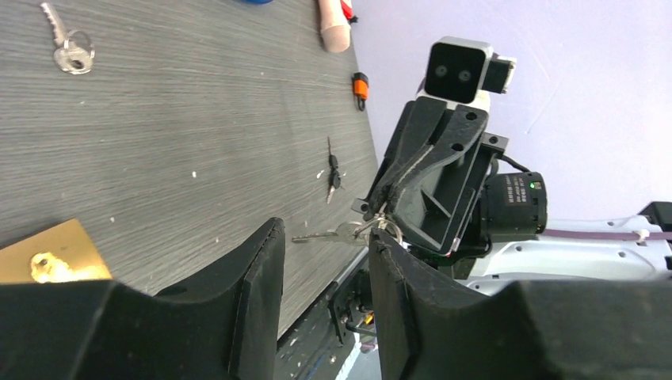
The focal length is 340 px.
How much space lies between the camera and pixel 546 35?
638 millimetres

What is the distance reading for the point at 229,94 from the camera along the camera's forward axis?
35.1 cm

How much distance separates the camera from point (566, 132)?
2.173 feet

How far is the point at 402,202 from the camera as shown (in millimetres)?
162

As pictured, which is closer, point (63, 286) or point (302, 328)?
point (63, 286)

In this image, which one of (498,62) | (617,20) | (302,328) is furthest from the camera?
(617,20)

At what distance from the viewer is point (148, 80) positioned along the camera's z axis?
268 millimetres

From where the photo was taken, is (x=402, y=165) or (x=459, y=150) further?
(x=459, y=150)

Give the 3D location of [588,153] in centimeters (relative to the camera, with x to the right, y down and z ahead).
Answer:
(48.9, -7.3, 65.7)

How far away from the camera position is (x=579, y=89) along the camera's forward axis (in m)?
0.64

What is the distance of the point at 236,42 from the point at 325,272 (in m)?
0.31

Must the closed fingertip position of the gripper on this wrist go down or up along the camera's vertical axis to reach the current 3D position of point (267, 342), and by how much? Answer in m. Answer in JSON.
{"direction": "down", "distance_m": 0.025}

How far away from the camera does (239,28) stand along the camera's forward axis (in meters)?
0.38

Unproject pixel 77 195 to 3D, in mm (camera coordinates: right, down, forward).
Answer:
(-161, 3, 210)

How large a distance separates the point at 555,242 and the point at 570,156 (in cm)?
42.1

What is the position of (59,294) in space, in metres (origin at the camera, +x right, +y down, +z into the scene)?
(-0.027, 0.010, 0.034)

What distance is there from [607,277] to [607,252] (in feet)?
0.09

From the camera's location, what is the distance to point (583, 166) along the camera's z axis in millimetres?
664

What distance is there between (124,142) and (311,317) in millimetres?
293

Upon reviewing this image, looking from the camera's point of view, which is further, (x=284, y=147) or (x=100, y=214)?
(x=284, y=147)

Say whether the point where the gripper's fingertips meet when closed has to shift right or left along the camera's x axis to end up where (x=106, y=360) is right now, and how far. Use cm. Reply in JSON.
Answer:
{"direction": "left", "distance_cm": 1.9}

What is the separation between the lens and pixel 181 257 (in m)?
0.27

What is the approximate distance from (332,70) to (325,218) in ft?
0.91

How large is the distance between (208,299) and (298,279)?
0.36m

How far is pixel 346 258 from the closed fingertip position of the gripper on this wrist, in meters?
0.41

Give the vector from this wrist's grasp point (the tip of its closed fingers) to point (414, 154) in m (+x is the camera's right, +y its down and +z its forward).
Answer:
(0.049, -0.039, 0.050)

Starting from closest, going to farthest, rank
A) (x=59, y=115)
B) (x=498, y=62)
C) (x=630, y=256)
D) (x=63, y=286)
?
(x=63, y=286) → (x=59, y=115) → (x=498, y=62) → (x=630, y=256)
